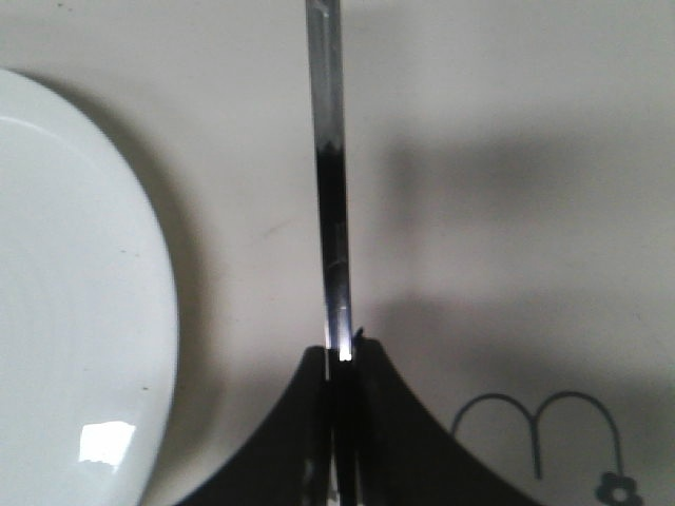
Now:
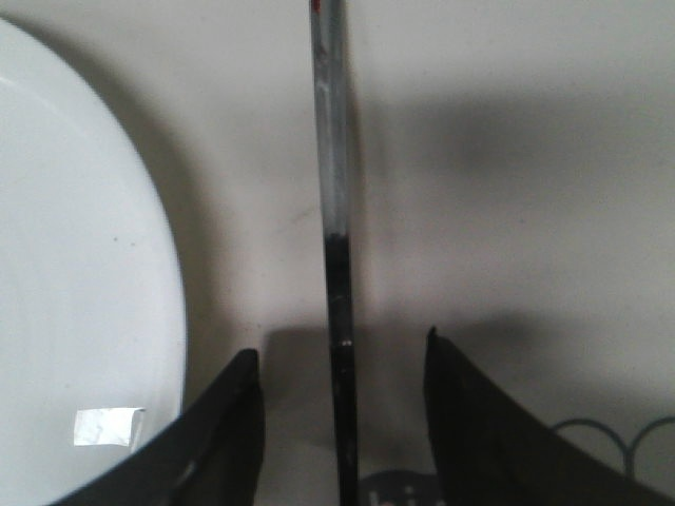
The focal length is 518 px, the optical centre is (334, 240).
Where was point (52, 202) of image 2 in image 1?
[73, 224]
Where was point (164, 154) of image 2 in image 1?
[162, 183]
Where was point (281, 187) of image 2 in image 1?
[255, 208]
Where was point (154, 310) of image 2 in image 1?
[153, 308]
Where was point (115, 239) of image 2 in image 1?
[123, 252]
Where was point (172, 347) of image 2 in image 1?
[167, 337]
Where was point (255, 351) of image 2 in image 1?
on the gripper
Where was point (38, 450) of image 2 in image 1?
[61, 423]
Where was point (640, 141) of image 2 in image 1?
[542, 167]
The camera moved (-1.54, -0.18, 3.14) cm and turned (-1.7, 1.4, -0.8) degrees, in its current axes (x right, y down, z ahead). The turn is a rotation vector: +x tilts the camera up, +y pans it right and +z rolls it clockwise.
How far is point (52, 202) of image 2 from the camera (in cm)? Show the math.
In image 1: (73, 224)
Lens distortion: small
Corrected for the turn = (73, 224) rotated by (1.7, -1.4, 0.8) degrees = (57, 205)
Parallax in x = 57 - 52 = 5 px, too small to triangulate
Depth by eye: about 13.9 cm
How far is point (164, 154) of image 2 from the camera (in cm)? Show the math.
In image 1: (162, 183)
Lens distortion: small
Corrected for the turn = (162, 183) rotated by (1.7, -1.4, 0.8) degrees = (148, 164)
Parallax in x = 148 - 164 = -16 px
Pixels from centre = 148 - 334 = -186 px
Depth = (focal length * move right - pixels from centre * move ahead) / parallax = (518 * (-1.54) - (-186) * 3.14) / (-16) = (-797.72 - (-584.04)) / (-16) = -213.68 / (-16) = 13.4 cm
